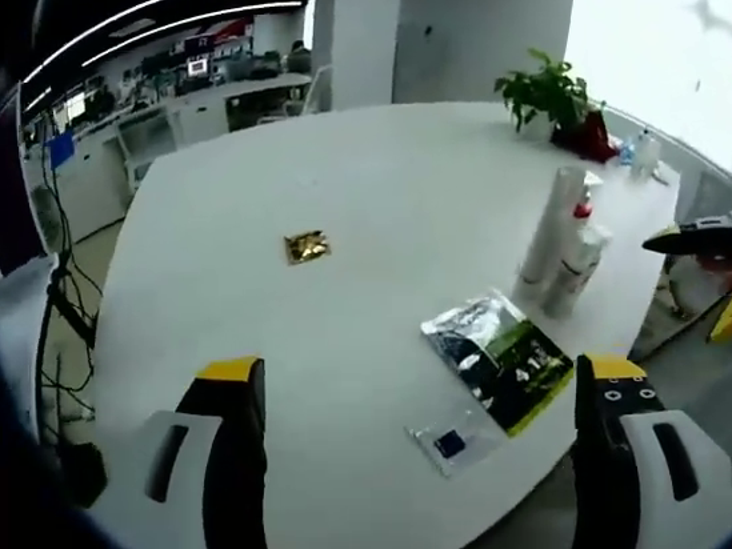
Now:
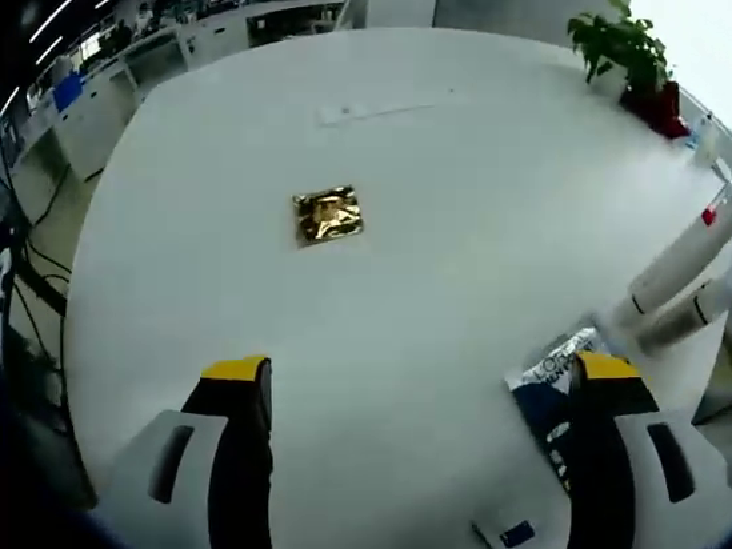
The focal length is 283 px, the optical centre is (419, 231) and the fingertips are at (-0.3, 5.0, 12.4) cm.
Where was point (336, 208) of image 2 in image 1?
[312, 243]
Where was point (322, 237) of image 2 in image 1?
[303, 259]
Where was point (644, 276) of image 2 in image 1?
[525, 258]
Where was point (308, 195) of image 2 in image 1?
[294, 236]
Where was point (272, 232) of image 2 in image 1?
[266, 259]
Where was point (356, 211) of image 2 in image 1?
[325, 243]
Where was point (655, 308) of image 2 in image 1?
[542, 278]
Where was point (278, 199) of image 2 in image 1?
[268, 237]
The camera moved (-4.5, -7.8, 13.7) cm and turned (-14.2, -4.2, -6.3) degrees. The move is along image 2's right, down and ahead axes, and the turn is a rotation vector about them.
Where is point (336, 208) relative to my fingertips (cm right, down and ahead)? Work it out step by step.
Same point in image 1: (312, 243)
Lens distortion: small
Without the rotation = (312, 243) rotated by (14.2, 4.2, 6.3) degrees = (336, 162)
Parallax in y = 162 - 208 = -46 px
Pixels from centre = 162 - 231 = -69 px
Depth = (focal length * move down - pixels from centre * move ahead) / parallax = (283 * (-7.8) - (-69) * 13.7) / (-46) = (-2207.4 - (-945.3)) / (-46) = -1262.1 / (-46) = 27.4 cm
Right of the camera: about -8.3 cm
Down from the camera: about -2.2 cm
From the fingertips = (right, down, depth) - fingertips = (-8.3, -2.2, 27.4) - (-0.3, 5.0, 12.4) = (-8.0, -7.2, 15.0) cm
Between the fingers? no
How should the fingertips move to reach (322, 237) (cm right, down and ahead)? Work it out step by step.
Same point in image 1: (303, 259)
Lens distortion: small
Without the rotation = (303, 259) rotated by (14.2, 4.2, 6.3) degrees = (327, 177)
Parallax in y = 177 - 237 = -60 px
Pixels from centre = 177 - 231 = -54 px
Depth = (focal length * move down - pixels from centre * move ahead) / parallax = (283 * (-7.8) - (-54) * 13.7) / (-60) = (-2207.4 - (-739.8)) / (-60) = -1467.6 / (-60) = 24.5 cm
Right of the camera: about -8.8 cm
Down from the camera: about 0.6 cm
From the fingertips = (right, down, depth) - fingertips = (-8.8, 0.6, 24.5) - (-0.3, 5.0, 12.4) = (-8.5, -4.4, 12.1) cm
Between the fingers? no
